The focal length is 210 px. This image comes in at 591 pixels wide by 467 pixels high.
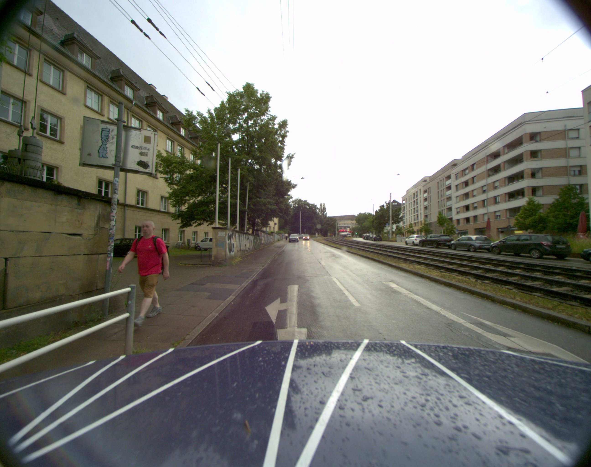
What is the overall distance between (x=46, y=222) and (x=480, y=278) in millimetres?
10405

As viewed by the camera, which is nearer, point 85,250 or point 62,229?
point 62,229

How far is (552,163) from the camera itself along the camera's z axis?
32.4 meters

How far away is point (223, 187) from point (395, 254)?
1510cm

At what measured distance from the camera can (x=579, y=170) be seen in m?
31.9

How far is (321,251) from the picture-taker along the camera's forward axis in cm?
1864

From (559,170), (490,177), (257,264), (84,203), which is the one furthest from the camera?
(490,177)

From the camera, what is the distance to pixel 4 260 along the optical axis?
97.8 inches

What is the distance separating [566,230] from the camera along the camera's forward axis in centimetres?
2900

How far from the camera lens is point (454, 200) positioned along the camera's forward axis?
5365 cm

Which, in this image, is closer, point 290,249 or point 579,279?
point 579,279

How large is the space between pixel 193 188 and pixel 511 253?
2375 cm

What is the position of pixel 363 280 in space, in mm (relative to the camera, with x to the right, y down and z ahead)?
(2324, 1559, 7226)

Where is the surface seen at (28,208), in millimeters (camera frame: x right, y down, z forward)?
(-3490, -359, 2704)

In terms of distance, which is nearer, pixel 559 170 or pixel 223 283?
pixel 223 283

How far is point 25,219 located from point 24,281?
80 centimetres

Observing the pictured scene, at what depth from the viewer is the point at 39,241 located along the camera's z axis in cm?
283

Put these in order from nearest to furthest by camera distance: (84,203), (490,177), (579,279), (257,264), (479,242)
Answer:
1. (84,203)
2. (579,279)
3. (257,264)
4. (479,242)
5. (490,177)

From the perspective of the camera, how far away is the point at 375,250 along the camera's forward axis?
1989 centimetres

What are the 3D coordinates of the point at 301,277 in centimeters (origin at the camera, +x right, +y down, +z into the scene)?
(19, 162, 803)

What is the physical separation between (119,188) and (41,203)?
22.4 meters

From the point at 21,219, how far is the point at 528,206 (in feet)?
127

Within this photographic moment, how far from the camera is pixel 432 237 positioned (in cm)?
2456
